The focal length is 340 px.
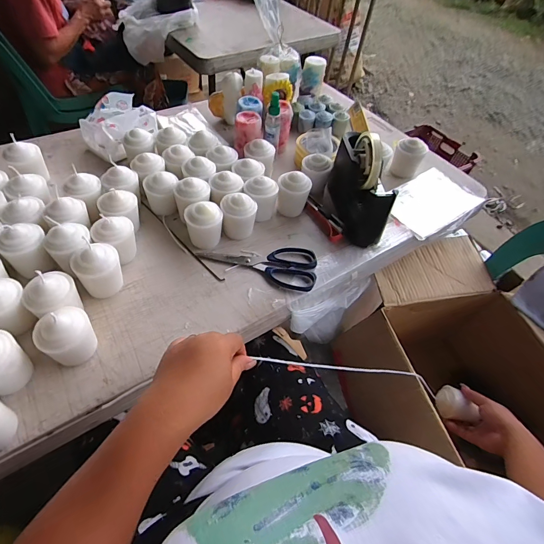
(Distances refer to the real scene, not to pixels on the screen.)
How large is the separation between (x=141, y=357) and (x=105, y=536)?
19.2 centimetres

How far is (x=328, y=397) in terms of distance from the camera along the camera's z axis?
21.90 inches

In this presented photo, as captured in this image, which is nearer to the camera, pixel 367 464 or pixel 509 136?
pixel 367 464

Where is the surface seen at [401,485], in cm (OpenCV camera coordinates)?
(9.5, 15.7, 26.2)

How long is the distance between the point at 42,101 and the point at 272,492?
1593 mm

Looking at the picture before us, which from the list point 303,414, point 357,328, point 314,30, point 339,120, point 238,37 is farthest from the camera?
point 314,30

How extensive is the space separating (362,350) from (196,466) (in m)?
0.34

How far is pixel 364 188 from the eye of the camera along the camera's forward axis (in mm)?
560

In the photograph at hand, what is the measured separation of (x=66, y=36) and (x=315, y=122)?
1.05 metres

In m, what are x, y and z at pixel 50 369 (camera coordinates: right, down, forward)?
(-0.267, 0.116, 0.397)

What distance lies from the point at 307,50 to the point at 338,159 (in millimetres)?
817

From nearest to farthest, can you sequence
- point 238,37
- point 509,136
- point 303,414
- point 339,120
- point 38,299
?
point 38,299, point 303,414, point 339,120, point 238,37, point 509,136

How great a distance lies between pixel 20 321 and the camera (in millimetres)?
389

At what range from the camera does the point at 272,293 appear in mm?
498

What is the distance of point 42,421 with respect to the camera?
1.201 ft

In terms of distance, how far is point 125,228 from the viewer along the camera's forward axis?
0.47 meters

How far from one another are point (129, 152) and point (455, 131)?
2391 mm

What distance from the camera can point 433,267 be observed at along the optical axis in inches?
27.60

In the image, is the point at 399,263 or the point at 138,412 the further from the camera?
the point at 399,263

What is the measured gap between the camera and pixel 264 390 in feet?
1.83

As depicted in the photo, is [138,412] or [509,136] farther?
[509,136]

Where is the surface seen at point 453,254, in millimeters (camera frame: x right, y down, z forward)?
(372, -38, 720)

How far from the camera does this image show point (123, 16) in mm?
1093
